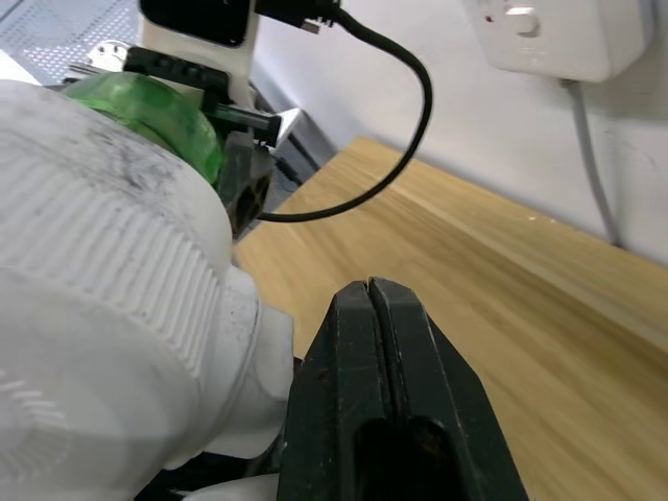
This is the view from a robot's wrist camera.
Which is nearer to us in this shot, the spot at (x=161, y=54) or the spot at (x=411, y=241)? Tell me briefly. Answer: That's the spot at (x=161, y=54).
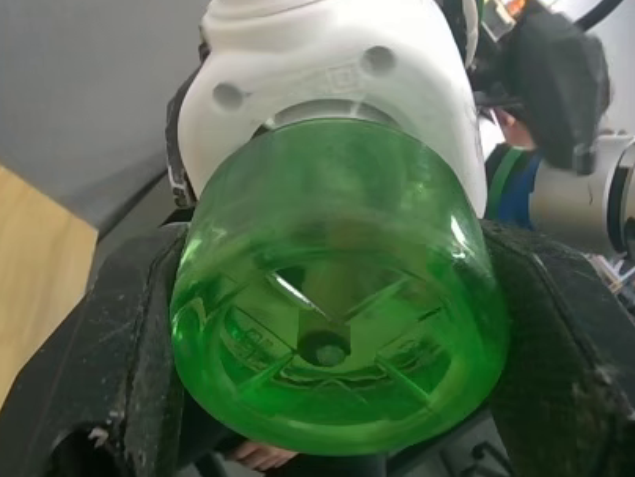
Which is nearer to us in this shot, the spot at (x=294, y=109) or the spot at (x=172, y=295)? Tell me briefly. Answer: That's the spot at (x=172, y=295).
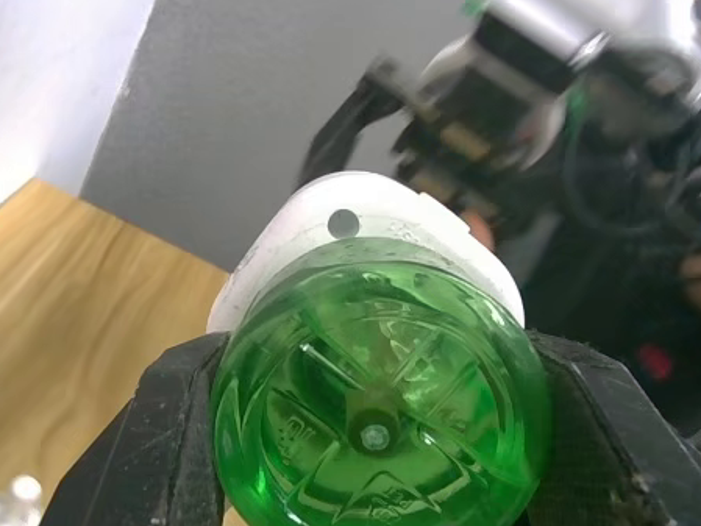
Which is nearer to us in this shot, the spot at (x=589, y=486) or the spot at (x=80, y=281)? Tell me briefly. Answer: That's the spot at (x=589, y=486).
